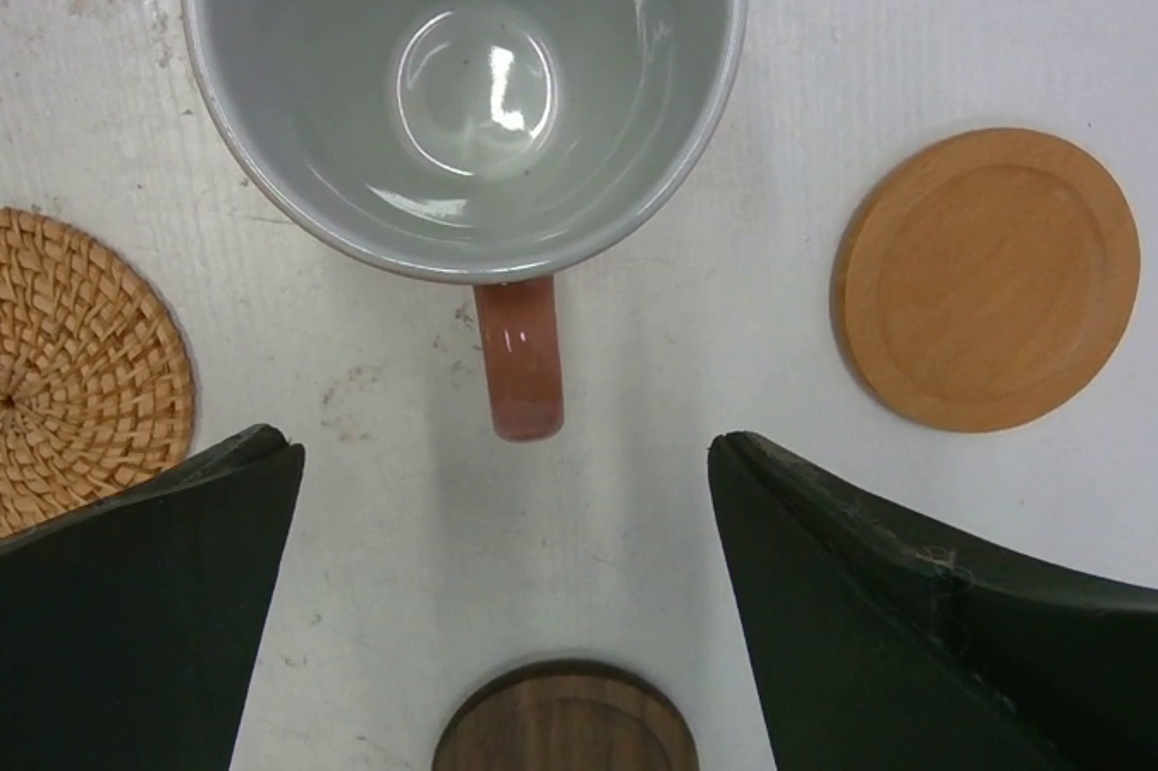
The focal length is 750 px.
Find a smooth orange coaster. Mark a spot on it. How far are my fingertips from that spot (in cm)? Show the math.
Where the fingertips would meet: pixel (499, 449), depth ~ 14.9 cm
Smooth orange coaster: pixel (988, 251), depth ~ 21.6 cm
Forward = object depth - fingertip depth = 21.6 - 14.9 = 6.7 cm
Right of the fingertips ~ 14.1 cm
Down from the fingertips ~ -4.9 cm
Straight-line distance = sqrt(forward**2 + right**2 + down**2) = sqrt(6.7**2 + 14.1**2 + (-4.9)**2) = 16.4 cm
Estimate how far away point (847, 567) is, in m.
0.09
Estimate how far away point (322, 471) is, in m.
0.23
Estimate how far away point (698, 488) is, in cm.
23.3
